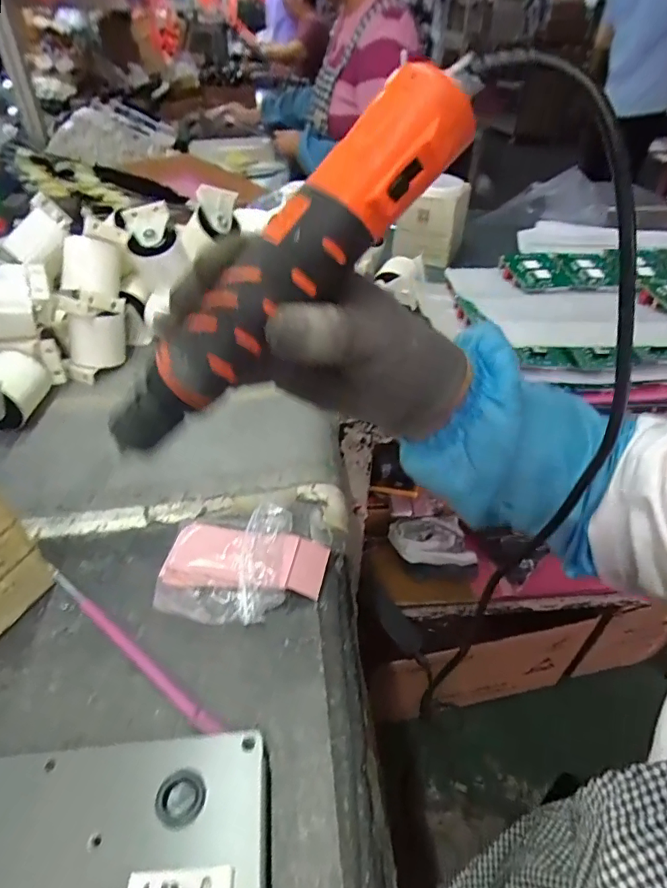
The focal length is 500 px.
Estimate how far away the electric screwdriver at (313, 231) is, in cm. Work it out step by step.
Edge pixels: (456, 80), (128, 450)
True size across the line of sight ≈ 23.6 cm
Size in pixels = √((456 - 128)² + (450 - 80)²) = 494 px
Distance = focal length · true size / size in pixels = 500 · 23.6 / 494 = 23.9 cm
